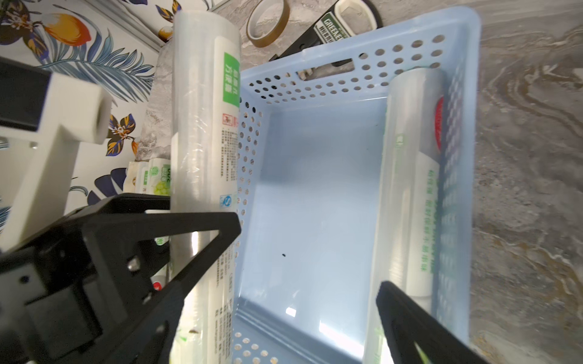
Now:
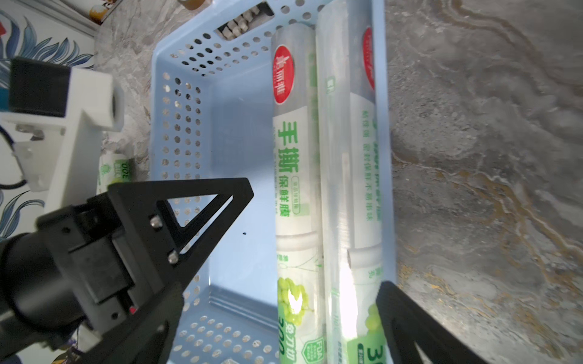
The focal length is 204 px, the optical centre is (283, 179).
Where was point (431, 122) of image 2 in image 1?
[490, 191]
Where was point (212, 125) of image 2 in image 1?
[266, 148]
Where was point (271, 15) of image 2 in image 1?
[350, 69]
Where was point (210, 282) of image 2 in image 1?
[241, 293]
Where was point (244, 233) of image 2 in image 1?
[284, 255]
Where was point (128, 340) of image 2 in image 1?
on the gripper
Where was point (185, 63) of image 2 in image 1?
[257, 91]
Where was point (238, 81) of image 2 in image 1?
[298, 115]
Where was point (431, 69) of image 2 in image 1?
[494, 142]
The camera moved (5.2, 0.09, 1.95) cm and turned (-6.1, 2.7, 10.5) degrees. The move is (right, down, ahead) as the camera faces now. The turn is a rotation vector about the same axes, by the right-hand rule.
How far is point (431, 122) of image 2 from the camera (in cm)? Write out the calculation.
In image 1: (490, 191)
Lens distortion: small
Without the rotation = (490, 191) rotated by (6.1, -2.7, -10.5) degrees = (470, 134)
Shift in x = 470 - 431 = 39 px
Pixels from centre = 470 - 283 = 187 px
Depth = (focal length × move right - pixels from centre × move ahead) / shift = (204 × 5.2 - 187 × 1.95) / 39 = (1060.8 - 364.65) / 39 = 696.15 / 39 = 17.8 cm
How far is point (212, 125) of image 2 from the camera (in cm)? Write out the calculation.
In image 1: (266, 148)
Lens distortion: small
Without the rotation = (266, 148) rotated by (6.1, -2.7, -10.5) degrees = (248, 130)
Shift in x = 248 - 212 = 36 px
Pixels from centre = 248 - 283 = -35 px
Depth = (focal length × move right - pixels from centre × move ahead) / shift = (204 × 5.2 - (-35) × 1.95) / 36 = (1060.8 - (-68.25)) / 36 = 1129.05 / 36 = 31.4 cm
